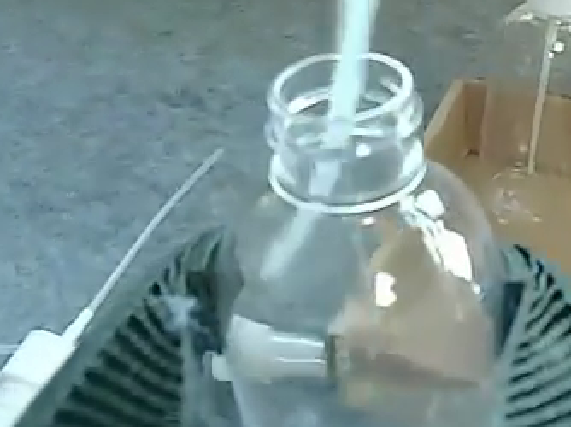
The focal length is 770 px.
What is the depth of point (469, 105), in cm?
35.1
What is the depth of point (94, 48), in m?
0.44
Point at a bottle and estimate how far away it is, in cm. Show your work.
Pixel: (363, 328)
Edges: (243, 278), (499, 296)
Size in pixels = √((499 - 243)² + (296 - 278)²) = 257 px
Physical size ≈ 3.5 cm
Distance from the camera = focal length · physical size / size in pixels = 770 · 3.5 / 257 = 10.5 cm
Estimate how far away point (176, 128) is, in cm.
37.8
